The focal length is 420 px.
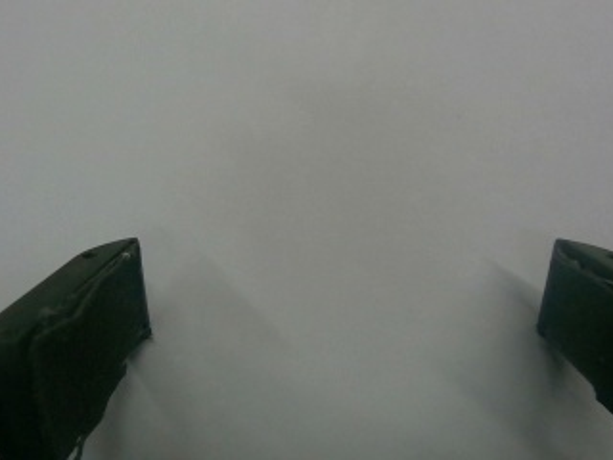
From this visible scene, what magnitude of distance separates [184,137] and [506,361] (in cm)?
11.7

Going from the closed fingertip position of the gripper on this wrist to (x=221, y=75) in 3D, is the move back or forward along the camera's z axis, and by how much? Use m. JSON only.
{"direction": "forward", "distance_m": 0.031}

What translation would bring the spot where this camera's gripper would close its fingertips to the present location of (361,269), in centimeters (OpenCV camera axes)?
(0.7, 0.3, 0.8)

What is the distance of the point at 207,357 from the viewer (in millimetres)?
112

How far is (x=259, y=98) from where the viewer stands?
14.1 cm

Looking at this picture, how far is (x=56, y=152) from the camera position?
0.131m

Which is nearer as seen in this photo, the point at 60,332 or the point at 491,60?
the point at 60,332

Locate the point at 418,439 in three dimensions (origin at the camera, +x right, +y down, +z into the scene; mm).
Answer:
(29, 54, 107)

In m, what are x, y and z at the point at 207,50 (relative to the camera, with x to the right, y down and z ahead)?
(-0.035, -0.064, 0.148)

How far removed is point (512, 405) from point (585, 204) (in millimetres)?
67

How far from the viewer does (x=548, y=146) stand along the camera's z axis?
0.451ft

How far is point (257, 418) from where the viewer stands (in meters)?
0.108

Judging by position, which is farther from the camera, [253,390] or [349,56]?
[349,56]

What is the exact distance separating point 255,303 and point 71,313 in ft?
0.188

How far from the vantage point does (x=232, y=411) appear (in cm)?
10.8

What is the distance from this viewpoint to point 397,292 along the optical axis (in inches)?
4.68

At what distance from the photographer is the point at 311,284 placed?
4.68 inches

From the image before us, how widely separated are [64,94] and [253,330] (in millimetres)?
103

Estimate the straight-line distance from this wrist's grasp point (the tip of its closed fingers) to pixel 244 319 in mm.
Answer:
31

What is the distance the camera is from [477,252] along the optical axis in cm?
12.4

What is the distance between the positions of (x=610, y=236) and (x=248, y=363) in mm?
115

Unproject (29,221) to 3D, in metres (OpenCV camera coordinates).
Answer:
(-0.083, -0.003, 0.123)

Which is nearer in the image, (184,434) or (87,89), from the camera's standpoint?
(184,434)

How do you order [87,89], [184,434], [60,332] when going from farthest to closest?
1. [87,89]
2. [184,434]
3. [60,332]

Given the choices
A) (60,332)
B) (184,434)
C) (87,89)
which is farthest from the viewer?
(87,89)

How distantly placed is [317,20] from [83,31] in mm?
85

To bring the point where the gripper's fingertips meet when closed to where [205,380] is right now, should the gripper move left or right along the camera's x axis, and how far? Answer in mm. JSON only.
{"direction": "left", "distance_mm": 35}
